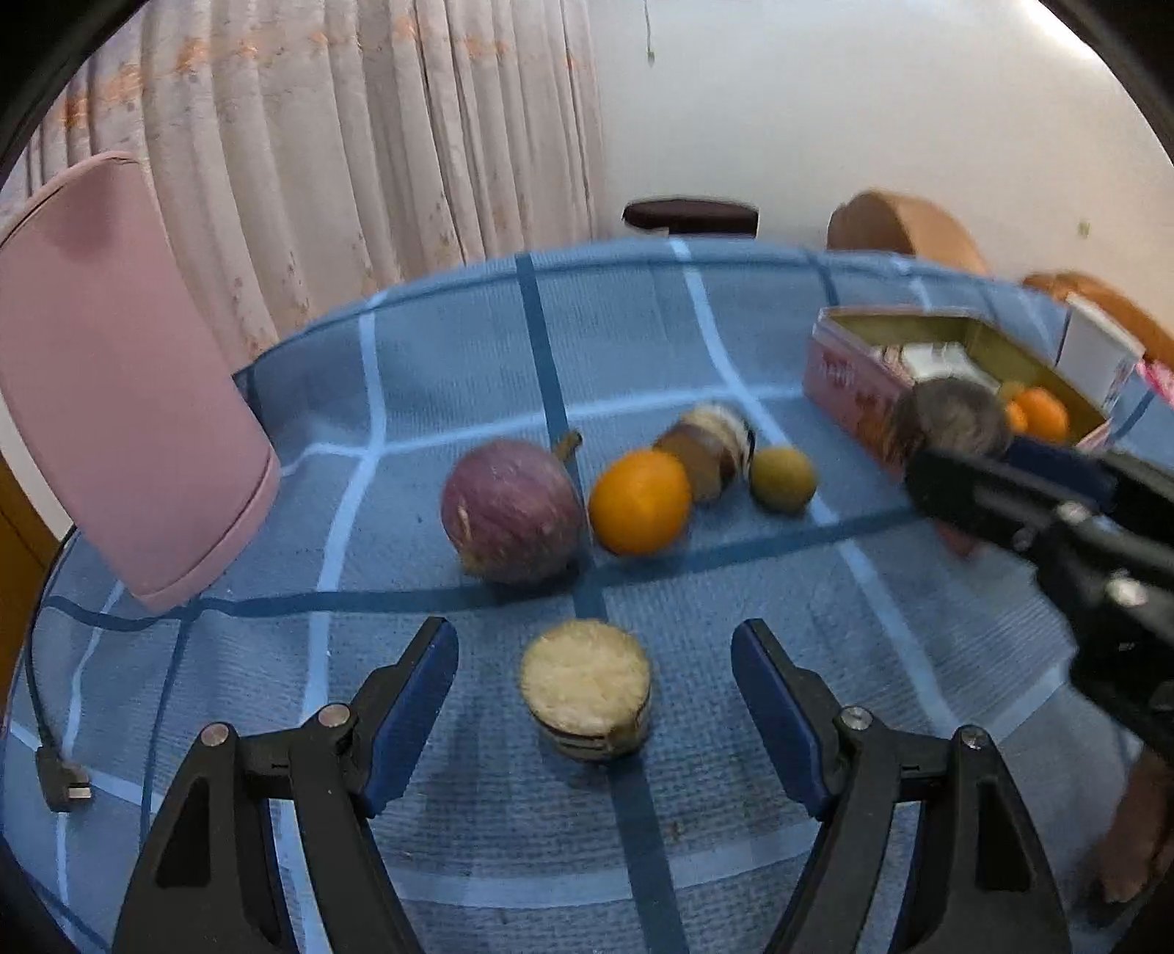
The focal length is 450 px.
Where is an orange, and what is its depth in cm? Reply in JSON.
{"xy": [642, 501], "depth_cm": 15.3}
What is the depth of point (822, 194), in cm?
172.9
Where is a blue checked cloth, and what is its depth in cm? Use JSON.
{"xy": [507, 846], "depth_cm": 9.8}
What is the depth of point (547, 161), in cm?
152.5
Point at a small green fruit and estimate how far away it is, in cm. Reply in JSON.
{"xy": [784, 478], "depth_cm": 16.8}
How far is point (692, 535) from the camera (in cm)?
17.4
